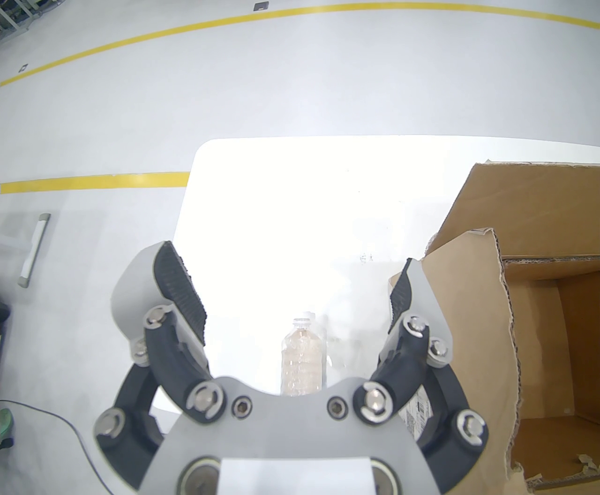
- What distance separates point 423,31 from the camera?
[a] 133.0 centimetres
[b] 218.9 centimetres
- [a] 133.0 centimetres
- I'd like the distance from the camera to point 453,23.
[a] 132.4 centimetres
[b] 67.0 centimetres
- [a] 132.4 centimetres
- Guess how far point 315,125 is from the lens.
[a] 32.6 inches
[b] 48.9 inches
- [b] 48.9 inches
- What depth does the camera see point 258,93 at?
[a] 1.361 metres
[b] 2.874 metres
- [a] 1.361 metres
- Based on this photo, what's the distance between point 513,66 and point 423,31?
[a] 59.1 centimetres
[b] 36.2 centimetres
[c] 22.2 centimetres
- [a] 59.1 centimetres
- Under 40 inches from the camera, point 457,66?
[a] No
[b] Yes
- [a] No
